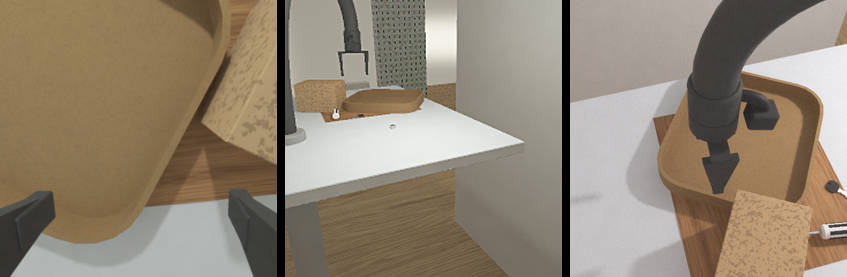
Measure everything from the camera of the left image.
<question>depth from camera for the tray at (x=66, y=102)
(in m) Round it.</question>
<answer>Roughly 0.20 m from the viewpoint.</answer>
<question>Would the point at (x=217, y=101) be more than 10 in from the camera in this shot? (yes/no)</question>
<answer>No</answer>
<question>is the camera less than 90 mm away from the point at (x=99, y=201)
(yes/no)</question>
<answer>No</answer>
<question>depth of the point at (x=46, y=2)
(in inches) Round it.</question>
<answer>About 7 in.</answer>
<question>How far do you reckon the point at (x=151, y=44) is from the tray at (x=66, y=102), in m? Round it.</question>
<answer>Around 0.09 m, point to point.</answer>
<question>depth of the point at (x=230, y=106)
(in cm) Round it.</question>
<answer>I'd estimate 11 cm.</answer>
